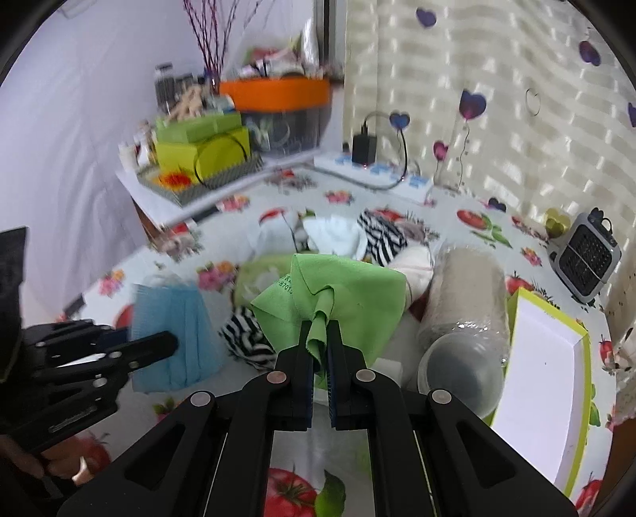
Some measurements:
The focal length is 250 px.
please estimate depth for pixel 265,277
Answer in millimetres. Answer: roughly 237 mm
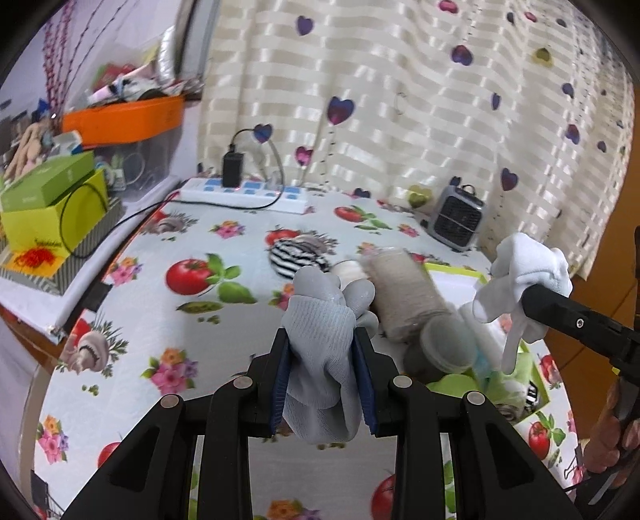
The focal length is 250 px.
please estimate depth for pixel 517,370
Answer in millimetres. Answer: roughly 220 mm
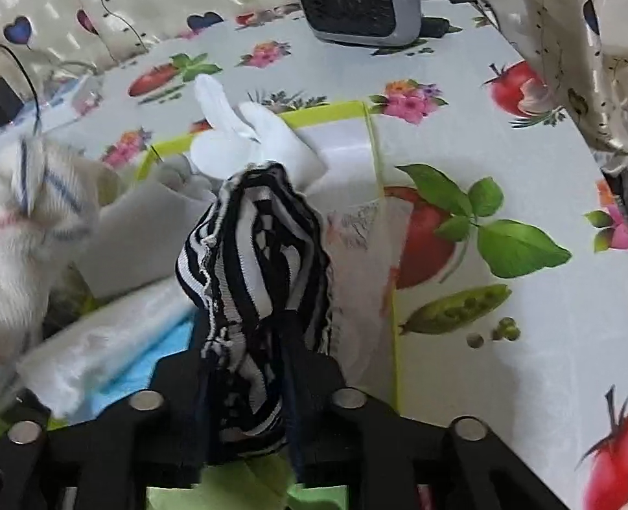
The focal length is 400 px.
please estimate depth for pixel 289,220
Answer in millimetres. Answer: roughly 117 mm
